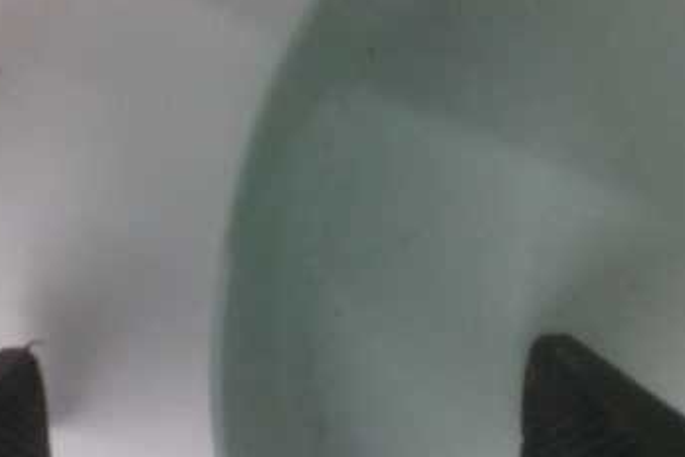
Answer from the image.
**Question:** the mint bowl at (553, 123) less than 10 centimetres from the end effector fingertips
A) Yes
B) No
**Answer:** A)

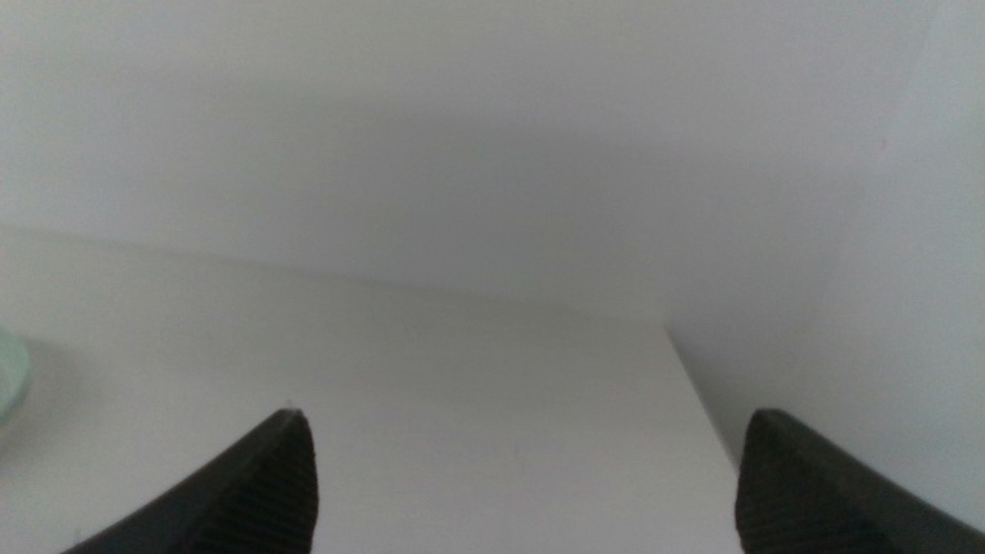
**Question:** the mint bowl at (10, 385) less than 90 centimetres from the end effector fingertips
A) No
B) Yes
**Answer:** B)

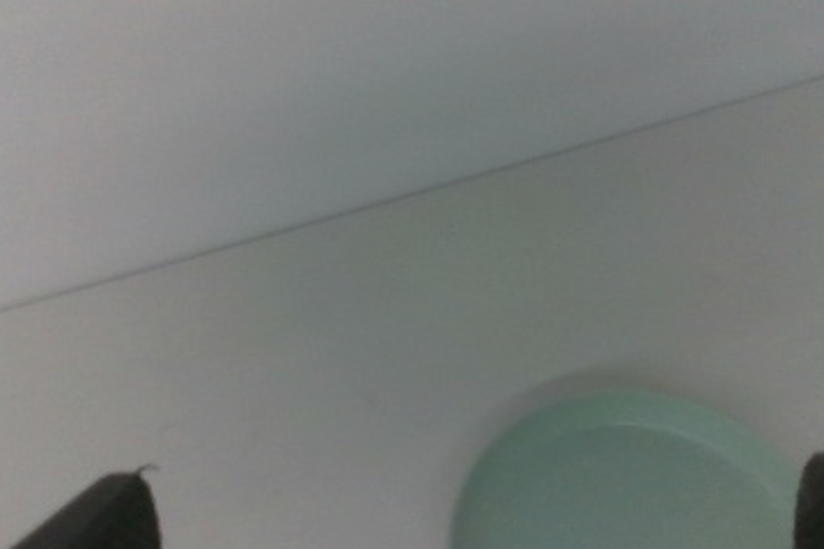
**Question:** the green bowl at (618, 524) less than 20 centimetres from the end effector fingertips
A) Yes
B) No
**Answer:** B)

